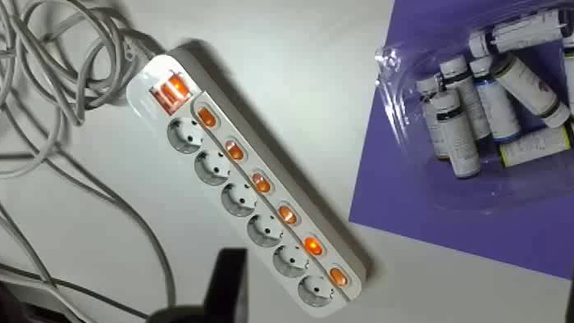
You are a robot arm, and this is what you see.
[request] Determine whether the spot at pixel [421, 25] or the spot at pixel [22, 210] is closer to the camera.
1) the spot at pixel [421, 25]
2) the spot at pixel [22, 210]
[reply] 1) the spot at pixel [421, 25]
[request] How much is the distance from the spot at pixel [22, 210] to the spot at pixel [384, 2]?
1) 32 cm
2) 81 cm
3) 51 cm
4) 20 cm
[reply] 3) 51 cm
[request] Depth of the spot at pixel [226, 88] from the viewer?
1) 342 cm
2) 109 cm
3) 62 cm
4) 193 cm
[reply] 3) 62 cm
[request] So how far away from us is the spot at pixel [384, 2] in this picture?
1) 27 cm
2) 55 cm
[reply] 2) 55 cm
[request] Does the spot at pixel [428, 138] fall at a range of less than 40 cm from the camera?
1) No
2) Yes
[reply] 1) No
[request] Depth reading at the spot at pixel [480, 238]?
1) 35 cm
2) 59 cm
[reply] 2) 59 cm
